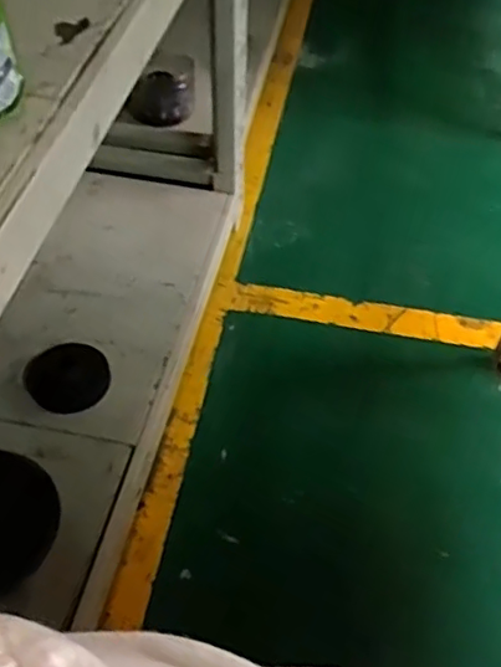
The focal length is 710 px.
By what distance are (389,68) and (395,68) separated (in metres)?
0.021

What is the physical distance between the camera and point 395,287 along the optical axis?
1.510 m

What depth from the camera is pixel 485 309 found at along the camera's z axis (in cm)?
146.3

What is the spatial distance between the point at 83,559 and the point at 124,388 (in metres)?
0.305

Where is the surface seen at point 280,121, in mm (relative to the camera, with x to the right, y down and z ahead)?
(78, -553, 1876)

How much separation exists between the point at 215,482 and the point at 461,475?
1.446 ft

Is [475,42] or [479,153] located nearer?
[479,153]

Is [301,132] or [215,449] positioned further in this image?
[301,132]

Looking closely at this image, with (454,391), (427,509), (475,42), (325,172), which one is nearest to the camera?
(427,509)

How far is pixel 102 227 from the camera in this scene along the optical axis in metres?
1.398

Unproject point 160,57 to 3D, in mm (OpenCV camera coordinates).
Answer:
(-194, -596, 1562)

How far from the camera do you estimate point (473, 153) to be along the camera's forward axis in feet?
5.886

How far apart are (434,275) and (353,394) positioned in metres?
0.362

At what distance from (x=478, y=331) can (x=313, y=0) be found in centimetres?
139.6

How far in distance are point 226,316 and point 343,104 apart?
737 mm

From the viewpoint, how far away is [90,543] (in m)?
1.025

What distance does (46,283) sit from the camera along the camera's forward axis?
51.55 inches

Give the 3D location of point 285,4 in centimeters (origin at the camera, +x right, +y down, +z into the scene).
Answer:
(10.3, -97.7, 215.6)

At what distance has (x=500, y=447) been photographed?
128.5 cm

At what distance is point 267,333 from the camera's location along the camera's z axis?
1.419 meters

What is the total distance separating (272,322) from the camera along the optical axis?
144.1cm

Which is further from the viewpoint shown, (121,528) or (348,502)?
(348,502)

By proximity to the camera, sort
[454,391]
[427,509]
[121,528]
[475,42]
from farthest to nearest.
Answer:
1. [475,42]
2. [454,391]
3. [427,509]
4. [121,528]
